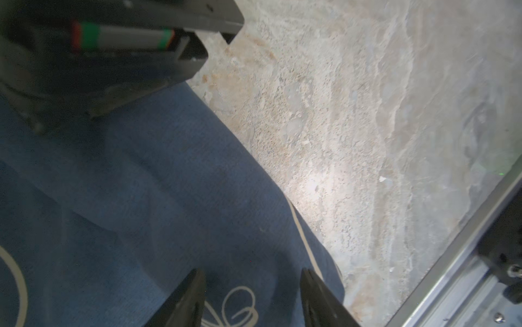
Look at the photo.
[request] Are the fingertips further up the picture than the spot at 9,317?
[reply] Yes.
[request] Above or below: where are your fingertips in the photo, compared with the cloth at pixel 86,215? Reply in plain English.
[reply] The fingertips appear below the cloth at pixel 86,215 in the photo.
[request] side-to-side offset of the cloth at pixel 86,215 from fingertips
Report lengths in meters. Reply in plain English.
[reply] I need to move sideways to line up with the cloth at pixel 86,215, and the move is 0.104 m to the left.
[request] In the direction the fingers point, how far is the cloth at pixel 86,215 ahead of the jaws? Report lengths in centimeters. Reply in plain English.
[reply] The fingertips would come level with the cloth at pixel 86,215 after a forward move of 2.4 cm.
